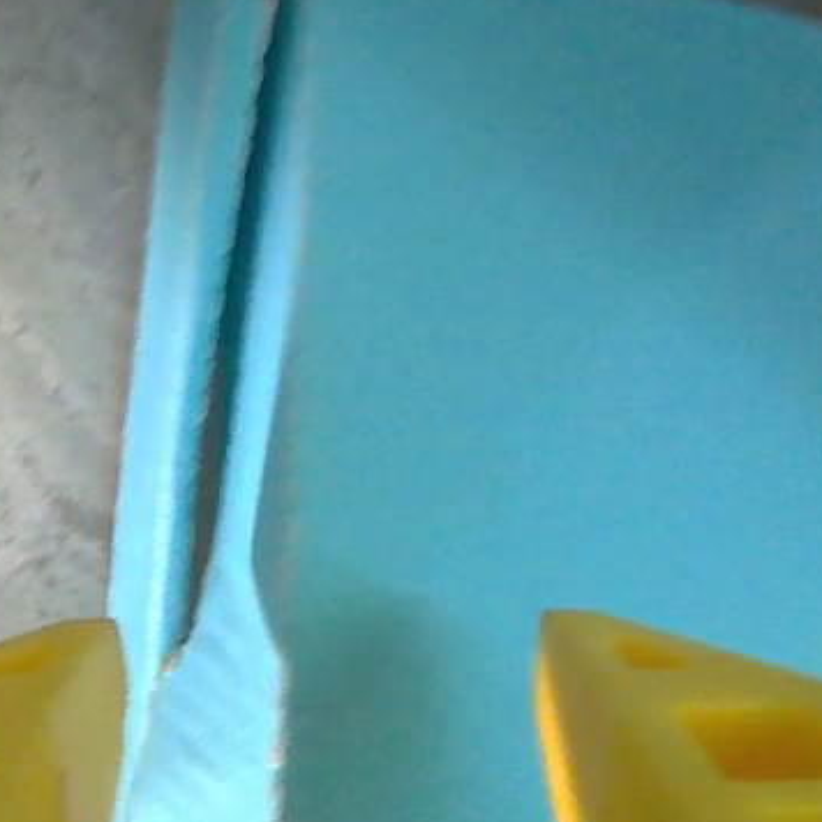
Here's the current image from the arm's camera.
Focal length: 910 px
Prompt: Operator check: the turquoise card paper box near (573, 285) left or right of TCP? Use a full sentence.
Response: To reach the turquoise card paper box near (573, 285), the hand has to go right.

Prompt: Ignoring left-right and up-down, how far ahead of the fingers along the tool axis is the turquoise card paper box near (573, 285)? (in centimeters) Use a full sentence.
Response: To be level with the turquoise card paper box near (573, 285), the gripper must still advance 4.1cm.

